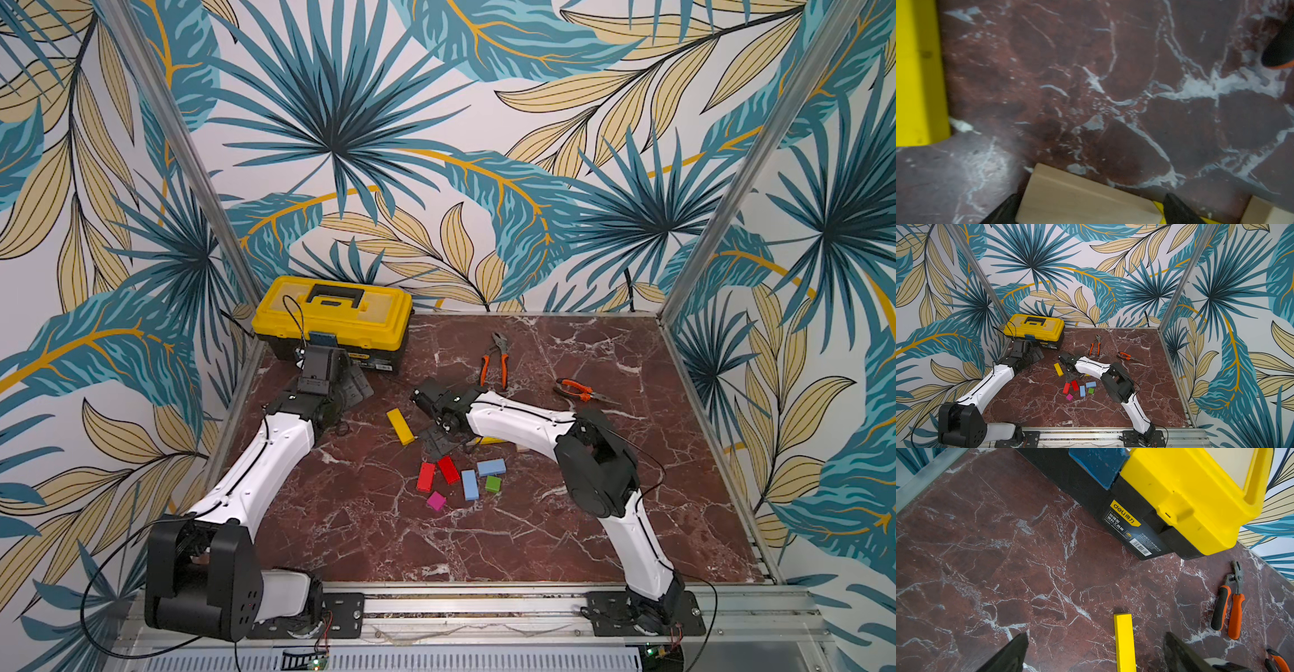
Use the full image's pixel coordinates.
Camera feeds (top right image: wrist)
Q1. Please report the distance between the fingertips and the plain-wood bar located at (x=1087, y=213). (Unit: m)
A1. 0.008 metres.

